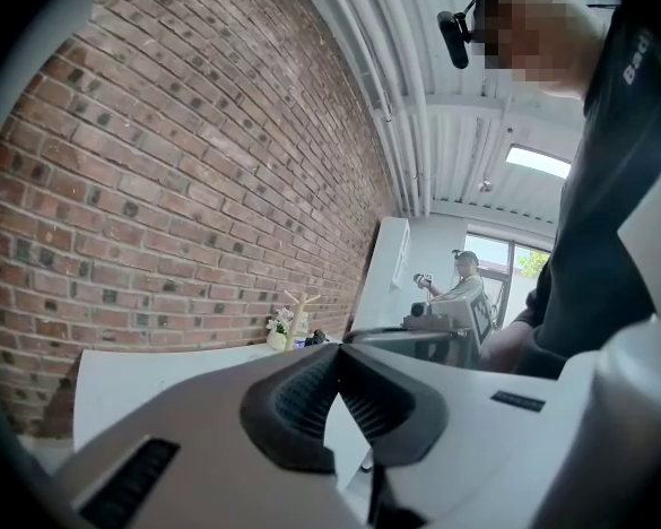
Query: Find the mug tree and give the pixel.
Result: column 301, row 313
